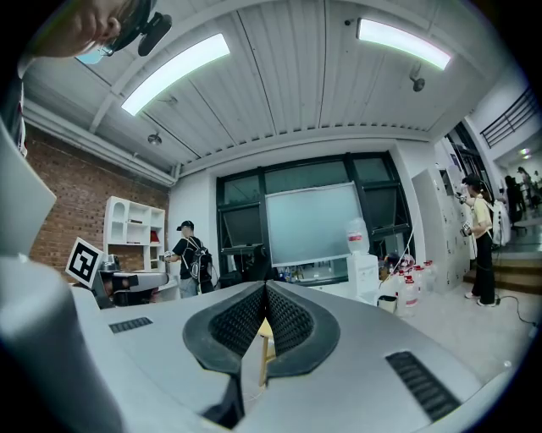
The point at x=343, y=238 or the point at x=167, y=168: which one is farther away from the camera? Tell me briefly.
The point at x=167, y=168, it's more distant.
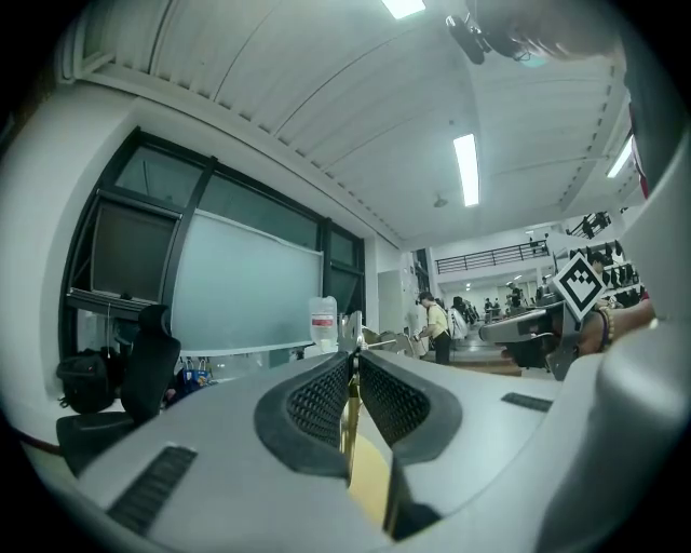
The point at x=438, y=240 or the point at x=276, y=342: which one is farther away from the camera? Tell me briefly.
The point at x=438, y=240, it's more distant.
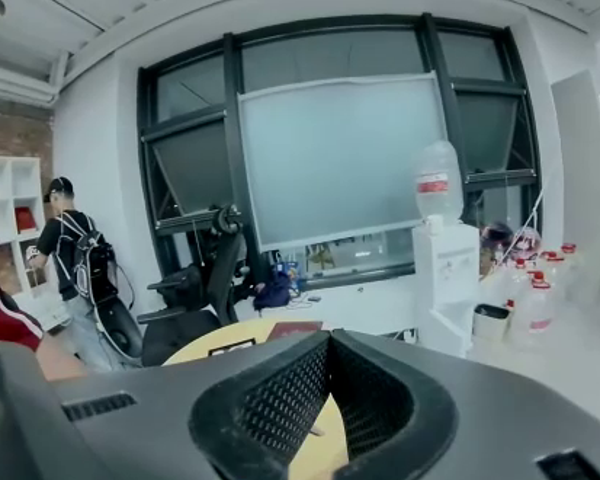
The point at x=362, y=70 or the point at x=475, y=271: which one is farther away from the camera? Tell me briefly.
The point at x=362, y=70, it's more distant.
